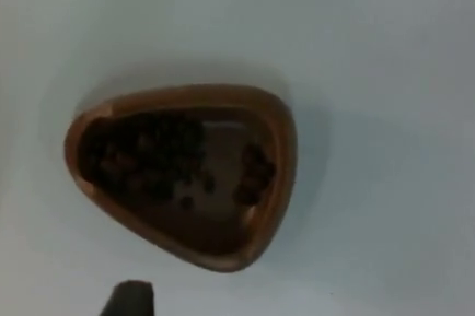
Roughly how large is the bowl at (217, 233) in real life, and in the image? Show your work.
True size ≈ 9.1 cm
Edge pixels: (73, 178), (293, 178)
Size in pixels = 293 - 73 = 220 px
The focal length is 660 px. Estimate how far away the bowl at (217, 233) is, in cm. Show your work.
Depth = focal length × true size / size in pixels = 660 × 9.1 / 220 = 27.3 cm
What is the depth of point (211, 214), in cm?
28.4
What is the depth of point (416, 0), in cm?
28.4
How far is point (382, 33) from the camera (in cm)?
28.5
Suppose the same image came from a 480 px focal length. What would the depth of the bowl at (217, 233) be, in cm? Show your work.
Depth = focal length × true size / size in pixels = 480 × 9.1 / 220 = 19.9 cm
